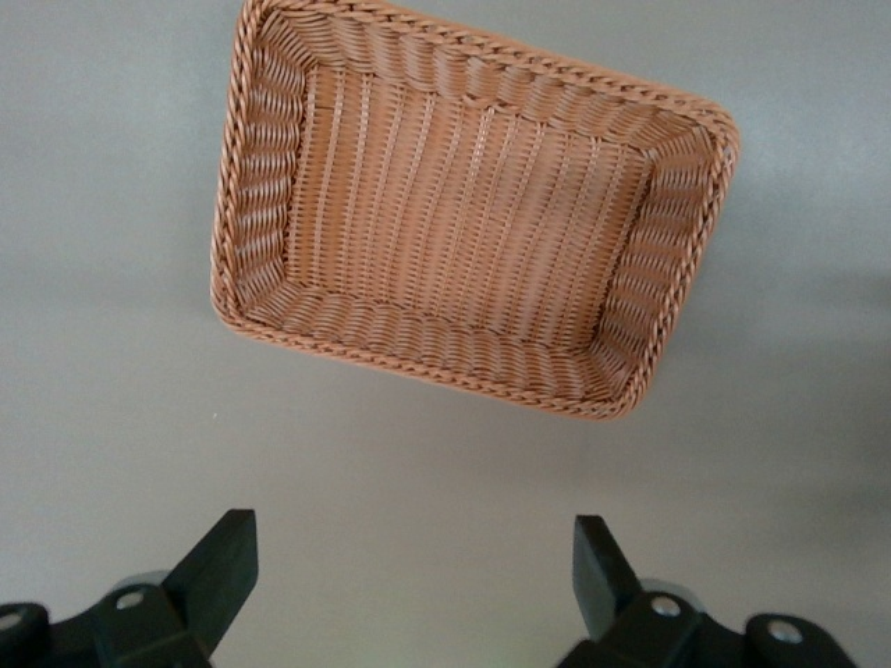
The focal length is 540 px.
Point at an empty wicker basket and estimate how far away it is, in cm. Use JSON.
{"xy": [474, 216], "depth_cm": 43.7}
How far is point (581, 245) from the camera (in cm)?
44.2
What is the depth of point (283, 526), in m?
0.54
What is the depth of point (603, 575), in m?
0.12
